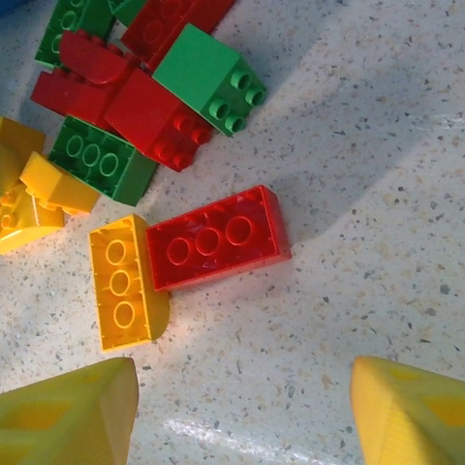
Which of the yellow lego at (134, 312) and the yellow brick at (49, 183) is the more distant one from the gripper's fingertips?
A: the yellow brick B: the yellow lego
A: the yellow brick
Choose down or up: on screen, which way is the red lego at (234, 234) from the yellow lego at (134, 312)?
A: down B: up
B: up
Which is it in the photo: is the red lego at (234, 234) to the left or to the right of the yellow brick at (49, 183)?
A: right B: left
A: right
